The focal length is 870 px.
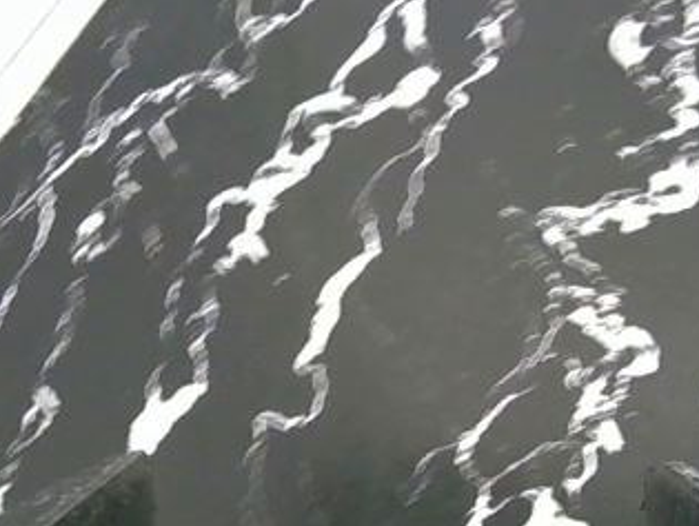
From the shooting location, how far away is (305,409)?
263 mm

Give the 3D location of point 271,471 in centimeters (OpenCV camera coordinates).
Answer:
(-2.3, 6.1, 25.2)

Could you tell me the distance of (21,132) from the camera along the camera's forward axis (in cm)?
34.3

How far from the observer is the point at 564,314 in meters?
0.28

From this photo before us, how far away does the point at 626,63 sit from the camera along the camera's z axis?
0.34m

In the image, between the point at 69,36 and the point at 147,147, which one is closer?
the point at 147,147

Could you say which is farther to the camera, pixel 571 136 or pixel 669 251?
pixel 571 136

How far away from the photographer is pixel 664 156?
0.31m

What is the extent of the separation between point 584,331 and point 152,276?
145mm

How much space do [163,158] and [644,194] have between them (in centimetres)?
17.4

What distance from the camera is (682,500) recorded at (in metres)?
0.13

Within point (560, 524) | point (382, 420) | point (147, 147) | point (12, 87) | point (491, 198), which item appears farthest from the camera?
point (12, 87)

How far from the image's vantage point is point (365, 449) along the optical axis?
25.3 cm

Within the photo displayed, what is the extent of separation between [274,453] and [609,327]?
0.11 m

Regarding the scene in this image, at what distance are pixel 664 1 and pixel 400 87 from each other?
119mm

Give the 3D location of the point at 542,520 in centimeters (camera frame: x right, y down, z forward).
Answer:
(5.5, 7.3, 23.6)

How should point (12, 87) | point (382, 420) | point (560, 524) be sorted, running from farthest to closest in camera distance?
point (12, 87) → point (382, 420) → point (560, 524)

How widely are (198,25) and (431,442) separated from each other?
0.21 m

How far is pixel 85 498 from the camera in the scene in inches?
4.67

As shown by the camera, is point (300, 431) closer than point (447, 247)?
Yes

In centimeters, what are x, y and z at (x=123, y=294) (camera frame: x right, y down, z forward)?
(-7.5, 1.1, 29.5)

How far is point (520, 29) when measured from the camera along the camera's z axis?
358 millimetres

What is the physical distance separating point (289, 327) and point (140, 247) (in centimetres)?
6.3
